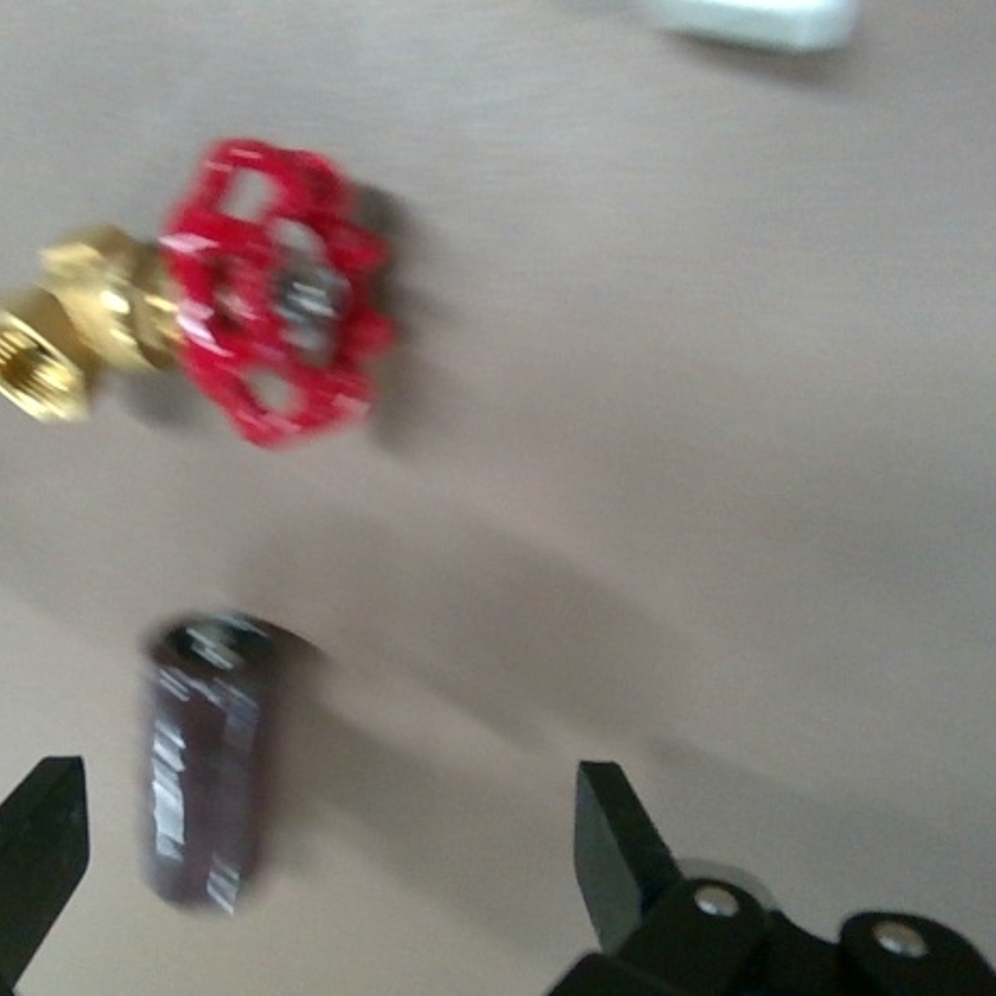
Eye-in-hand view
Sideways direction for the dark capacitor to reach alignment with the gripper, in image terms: right.
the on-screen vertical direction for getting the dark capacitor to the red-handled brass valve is up
